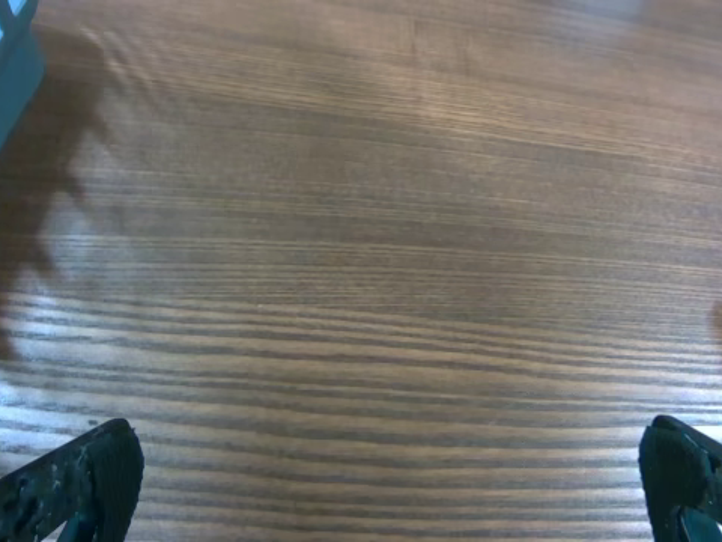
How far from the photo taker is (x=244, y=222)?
23.0 cm

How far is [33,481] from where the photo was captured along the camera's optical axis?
0.072m

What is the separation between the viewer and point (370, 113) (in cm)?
28.0

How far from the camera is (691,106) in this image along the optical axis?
1.117 feet

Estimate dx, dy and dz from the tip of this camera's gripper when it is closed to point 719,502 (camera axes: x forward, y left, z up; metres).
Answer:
(-0.028, -0.047, 0.000)

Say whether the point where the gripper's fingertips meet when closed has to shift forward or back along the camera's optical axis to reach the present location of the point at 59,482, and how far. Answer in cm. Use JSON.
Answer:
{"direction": "back", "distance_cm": 2.0}

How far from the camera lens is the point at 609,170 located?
290mm

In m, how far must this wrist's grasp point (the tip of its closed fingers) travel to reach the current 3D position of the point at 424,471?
0.104

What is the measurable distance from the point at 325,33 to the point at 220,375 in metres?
0.224

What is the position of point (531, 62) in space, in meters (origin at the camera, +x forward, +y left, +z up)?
(0.331, -0.119, 0.145)

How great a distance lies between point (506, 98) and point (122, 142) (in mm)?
222

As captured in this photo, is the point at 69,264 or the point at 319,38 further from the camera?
the point at 319,38

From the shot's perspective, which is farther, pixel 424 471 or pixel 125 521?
pixel 424 471

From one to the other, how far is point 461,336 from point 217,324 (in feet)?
0.344

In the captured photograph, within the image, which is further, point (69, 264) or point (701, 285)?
point (701, 285)

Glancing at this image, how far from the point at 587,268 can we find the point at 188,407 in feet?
0.658

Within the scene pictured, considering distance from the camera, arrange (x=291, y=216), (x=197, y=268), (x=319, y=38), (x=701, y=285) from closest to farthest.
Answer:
(x=197, y=268), (x=291, y=216), (x=701, y=285), (x=319, y=38)

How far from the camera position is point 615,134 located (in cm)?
30.8

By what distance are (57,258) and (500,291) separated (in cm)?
19.4

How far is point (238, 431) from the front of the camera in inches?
7.26

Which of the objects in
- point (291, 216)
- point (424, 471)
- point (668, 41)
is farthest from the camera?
point (668, 41)

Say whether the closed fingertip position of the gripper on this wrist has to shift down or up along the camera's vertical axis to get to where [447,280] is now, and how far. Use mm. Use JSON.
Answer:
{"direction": "up", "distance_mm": 29}

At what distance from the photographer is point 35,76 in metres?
0.243

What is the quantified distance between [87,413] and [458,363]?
0.144 meters

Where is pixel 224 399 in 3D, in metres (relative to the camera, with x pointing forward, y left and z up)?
(0.189, 0.051, -0.049)

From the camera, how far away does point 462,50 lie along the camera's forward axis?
0.324m

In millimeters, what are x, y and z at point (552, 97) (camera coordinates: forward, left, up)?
(316, -128, 116)
